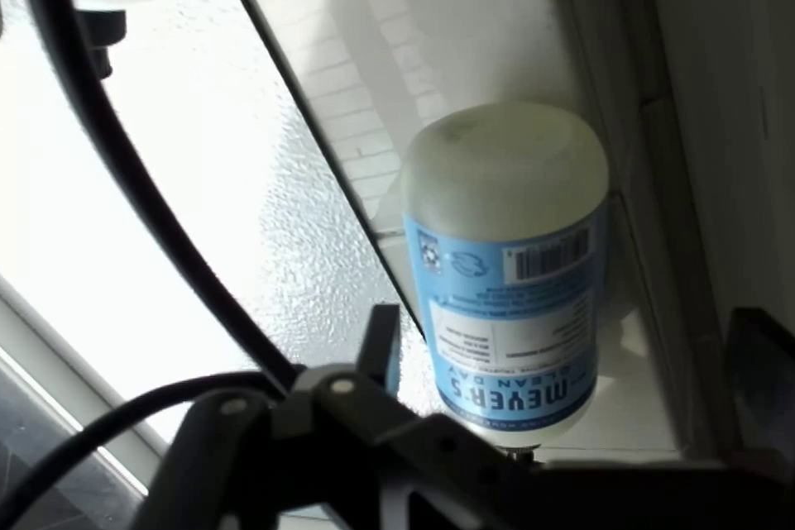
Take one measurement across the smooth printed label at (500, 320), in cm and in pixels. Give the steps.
Physical span ≈ 5.9 cm
Edges: (422, 325), (596, 316)
Apparent span = √((596 − 422)² + (325 − 316)²) = 174 px
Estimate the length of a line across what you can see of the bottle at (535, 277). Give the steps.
Physical span ≈ 6.2 cm
Edges: (414, 277), (603, 277)
Apparent span = 603 − 414 = 189 px
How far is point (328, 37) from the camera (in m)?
0.220
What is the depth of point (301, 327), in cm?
33.1
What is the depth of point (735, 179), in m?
0.304
